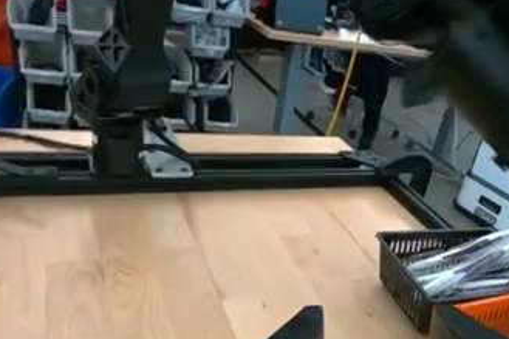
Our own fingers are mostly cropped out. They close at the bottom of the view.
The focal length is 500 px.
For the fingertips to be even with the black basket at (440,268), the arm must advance 378 mm.
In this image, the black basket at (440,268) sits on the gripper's right.
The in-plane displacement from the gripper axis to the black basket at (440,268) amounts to 106 mm to the right and 155 mm down.
